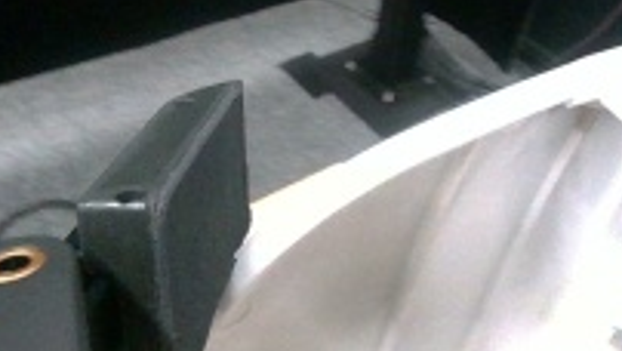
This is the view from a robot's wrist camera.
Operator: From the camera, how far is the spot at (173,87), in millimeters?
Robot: Depth: 1511 mm.
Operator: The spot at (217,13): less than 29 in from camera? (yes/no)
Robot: No
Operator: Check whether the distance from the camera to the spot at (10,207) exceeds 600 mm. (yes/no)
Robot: Yes
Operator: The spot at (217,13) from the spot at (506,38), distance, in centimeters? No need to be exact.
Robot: I get 65 cm.
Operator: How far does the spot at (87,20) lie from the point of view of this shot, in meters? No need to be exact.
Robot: Around 1.31 m.
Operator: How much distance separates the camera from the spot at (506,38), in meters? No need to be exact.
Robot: 1.47 m or so.
